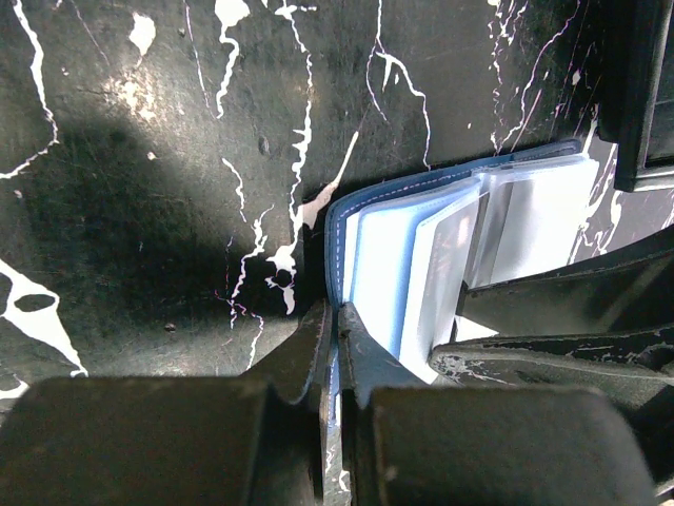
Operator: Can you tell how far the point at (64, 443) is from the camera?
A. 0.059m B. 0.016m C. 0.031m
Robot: C.
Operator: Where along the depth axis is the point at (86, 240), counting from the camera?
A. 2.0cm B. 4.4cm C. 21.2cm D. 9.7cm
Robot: D.
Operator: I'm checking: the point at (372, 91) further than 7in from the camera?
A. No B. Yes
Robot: A.
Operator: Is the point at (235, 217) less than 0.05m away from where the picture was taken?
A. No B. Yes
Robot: A.
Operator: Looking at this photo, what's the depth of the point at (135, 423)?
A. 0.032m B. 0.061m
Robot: A.
